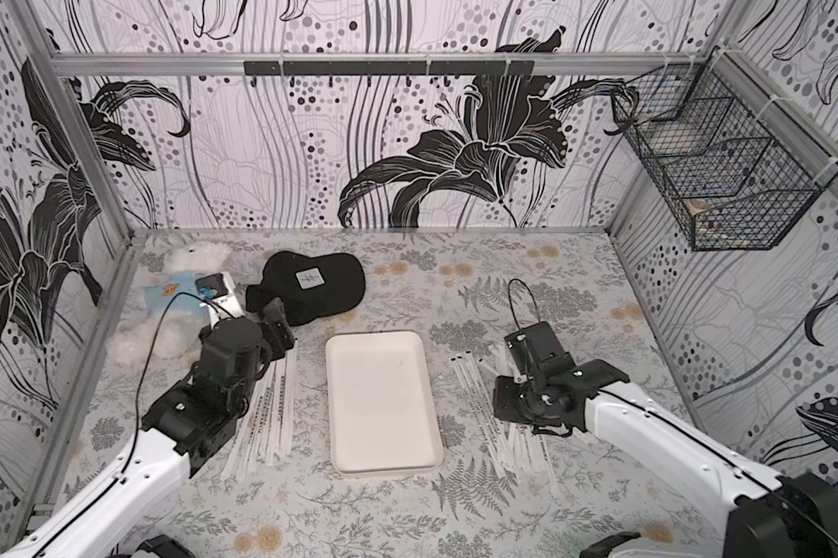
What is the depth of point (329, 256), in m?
1.205
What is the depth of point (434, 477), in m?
0.869
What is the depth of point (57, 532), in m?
0.446
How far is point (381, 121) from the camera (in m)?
1.065
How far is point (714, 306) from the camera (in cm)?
95.9
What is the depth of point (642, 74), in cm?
95.2
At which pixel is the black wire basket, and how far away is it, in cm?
(721, 157), 90.6 cm
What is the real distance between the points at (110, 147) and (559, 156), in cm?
96.3
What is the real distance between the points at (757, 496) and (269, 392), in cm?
72.3
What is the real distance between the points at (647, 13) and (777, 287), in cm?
50.8
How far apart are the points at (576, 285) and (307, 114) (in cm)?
68.6
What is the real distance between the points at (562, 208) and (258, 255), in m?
0.730
